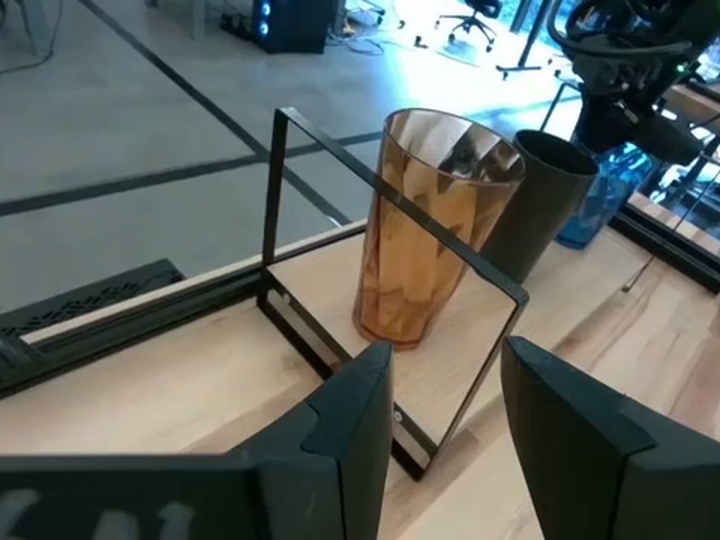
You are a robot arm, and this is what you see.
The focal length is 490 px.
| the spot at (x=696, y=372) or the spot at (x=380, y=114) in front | spot at (x=696, y=372) |
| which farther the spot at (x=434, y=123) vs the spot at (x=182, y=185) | spot at (x=182, y=185) |
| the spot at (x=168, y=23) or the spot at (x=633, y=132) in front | spot at (x=633, y=132) |
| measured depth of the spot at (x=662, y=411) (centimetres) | 43.3 |
